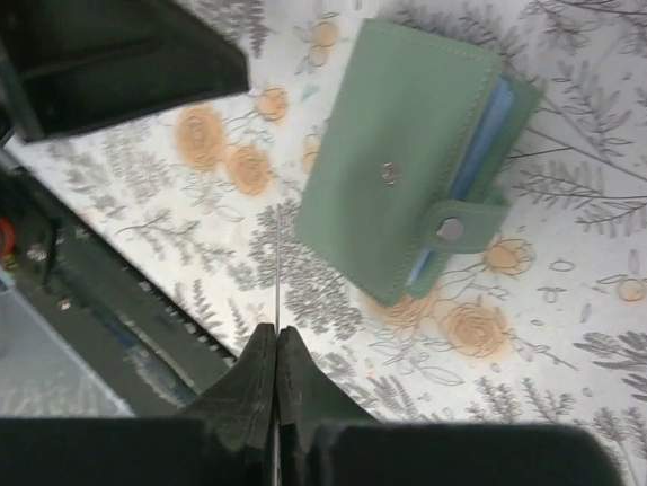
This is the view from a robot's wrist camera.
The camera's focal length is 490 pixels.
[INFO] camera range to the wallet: 20.0 cm
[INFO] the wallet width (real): 8.4 cm
